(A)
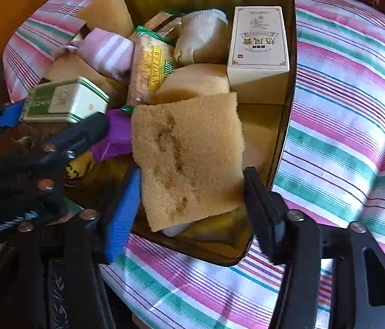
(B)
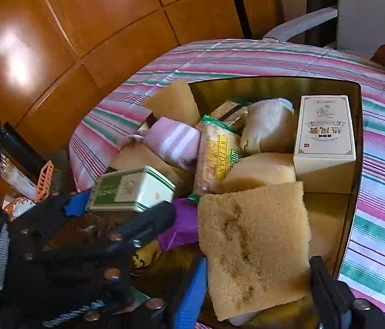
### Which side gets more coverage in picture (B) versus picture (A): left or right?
left

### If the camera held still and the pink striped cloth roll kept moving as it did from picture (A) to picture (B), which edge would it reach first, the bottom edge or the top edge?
the bottom edge

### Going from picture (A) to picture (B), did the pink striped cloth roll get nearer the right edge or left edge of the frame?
right edge

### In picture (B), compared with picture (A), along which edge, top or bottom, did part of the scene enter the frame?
top

